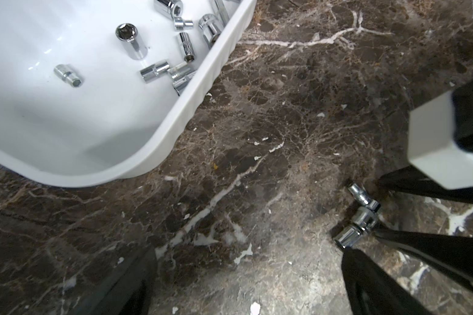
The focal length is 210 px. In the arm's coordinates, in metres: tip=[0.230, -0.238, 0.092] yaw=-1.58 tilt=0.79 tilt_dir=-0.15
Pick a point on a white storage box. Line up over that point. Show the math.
White storage box: at (93, 134)
Going straight down, the gripper lands at: (238, 237)
Offset right in the image ≈ -0.124 m
Offset up in the image ≈ 0.078 m
Image right, in the arm's axes = (cos(yaw), sin(yaw)) = (cos(-1.58), sin(-1.58)) = (-0.009, -1.000)
Image up, in the arm's axes = (-sin(yaw), cos(yaw)) = (1.000, -0.009)
Move = offset right * image right + offset up * image up = -0.124 * (-0.009, -1.000) + 0.078 * (1.000, -0.009) = (0.079, 0.123) m
New position = tip + move = (0.230, -0.238) + (0.079, 0.123) = (0.309, -0.115) m
Length of the move = sqrt(0.079^2 + 0.123^2) = 0.146 m
Lined up before the move (within 0.02 m)? 0.146 >= 0.02, so no
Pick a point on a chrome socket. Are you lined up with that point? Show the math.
Chrome socket: at (126, 32)
Going straight down, the gripper lands at: (238, 237)
Offset right in the image ≈ -0.101 m
Offset up in the image ≈ 0.156 m
Image right, in the arm's axes = (cos(yaw), sin(yaw)) = (cos(-1.58), sin(-1.58)) = (-0.009, -1.000)
Image up, in the arm's axes = (-sin(yaw), cos(yaw)) = (1.000, -0.009)
Move = offset right * image right + offset up * image up = -0.101 * (-0.009, -1.000) + 0.156 * (1.000, -0.009) = (0.157, 0.100) m
New position = tip + move = (0.230, -0.238) + (0.157, 0.100) = (0.387, -0.138) m
Length of the move = sqrt(0.157^2 + 0.100^2) = 0.186 m
Lined up (within 0.02 m)? 0.186 >= 0.02, so no
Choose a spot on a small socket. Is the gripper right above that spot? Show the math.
Small socket: at (63, 72)
Going straight down, the gripper lands at: (238, 237)
Offset right in the image ≈ -0.153 m
Offset up in the image ≈ 0.126 m
Image right, in the arm's axes = (cos(yaw), sin(yaw)) = (cos(-1.58), sin(-1.58)) = (-0.009, -1.000)
Image up, in the arm's axes = (-sin(yaw), cos(yaw)) = (1.000, -0.009)
Move = offset right * image right + offset up * image up = -0.153 * (-0.009, -1.000) + 0.126 * (1.000, -0.009) = (0.127, 0.152) m
New position = tip + move = (0.230, -0.238) + (0.127, 0.152) = (0.357, -0.086) m
Length of the move = sqrt(0.127^2 + 0.152^2) = 0.198 m
Lined up (within 0.02 m)? 0.198 >= 0.02, so no
